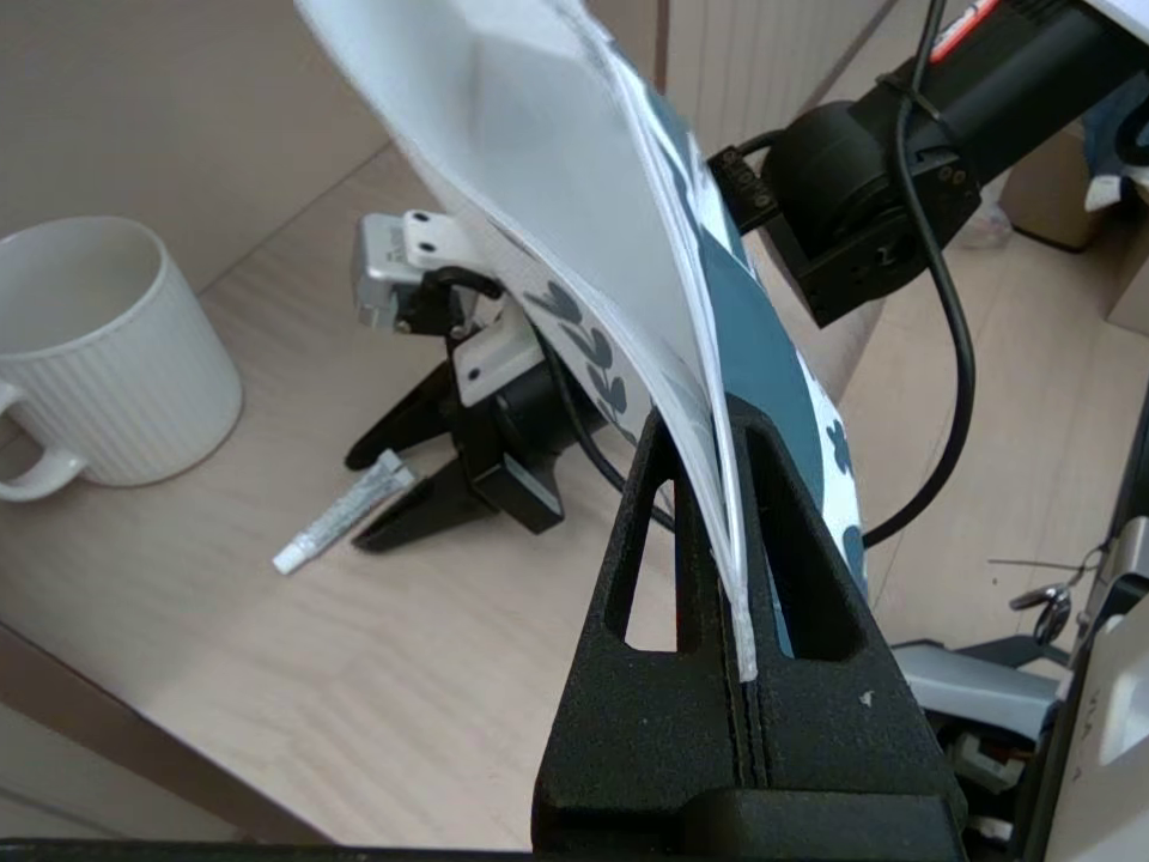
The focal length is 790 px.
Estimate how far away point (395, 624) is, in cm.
34.0
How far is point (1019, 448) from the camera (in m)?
1.298
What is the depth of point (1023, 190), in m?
1.502
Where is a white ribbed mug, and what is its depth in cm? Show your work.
Location: (66, 313)
Edges: (64, 220), (101, 484)
Size in the image = √((101 - 64)² + (484 - 220)²) = 267 px
Physical size ≈ 12.8 cm
Depth = focal length · physical size / size in the image = 790 · 12.8 / 267 = 37.9 cm
